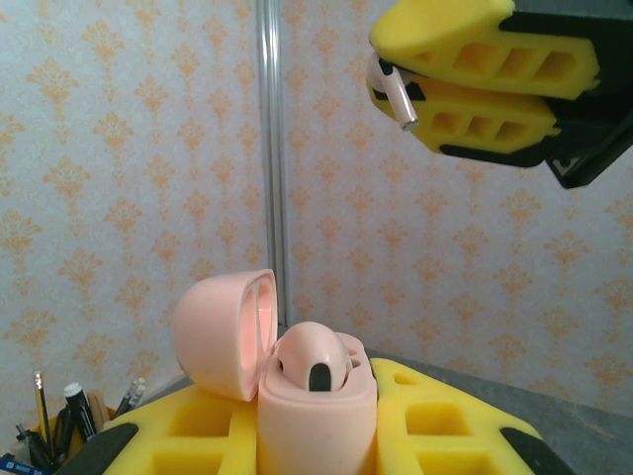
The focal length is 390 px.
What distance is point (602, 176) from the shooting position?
55.5 cm

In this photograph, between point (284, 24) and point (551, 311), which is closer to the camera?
point (551, 311)

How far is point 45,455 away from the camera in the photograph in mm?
353

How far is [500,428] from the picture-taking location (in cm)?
6.0

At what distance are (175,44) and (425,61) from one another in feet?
2.087

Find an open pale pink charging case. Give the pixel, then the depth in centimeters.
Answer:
[318,421], 5.7 centimeters

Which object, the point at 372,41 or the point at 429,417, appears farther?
the point at 372,41

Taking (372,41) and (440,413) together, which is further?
(372,41)

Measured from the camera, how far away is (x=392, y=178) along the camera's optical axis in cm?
72.6

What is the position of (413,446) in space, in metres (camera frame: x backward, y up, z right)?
(-0.056, -0.030, 0.015)

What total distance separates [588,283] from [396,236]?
313mm

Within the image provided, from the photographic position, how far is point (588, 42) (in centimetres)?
10.4

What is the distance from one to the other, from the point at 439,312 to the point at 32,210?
66.0cm

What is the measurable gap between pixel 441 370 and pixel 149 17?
0.740m

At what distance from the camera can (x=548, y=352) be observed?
0.635m

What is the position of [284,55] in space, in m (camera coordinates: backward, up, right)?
(-0.801, 0.377, -0.057)

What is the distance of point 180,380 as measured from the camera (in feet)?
2.162

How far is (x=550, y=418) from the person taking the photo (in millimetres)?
540
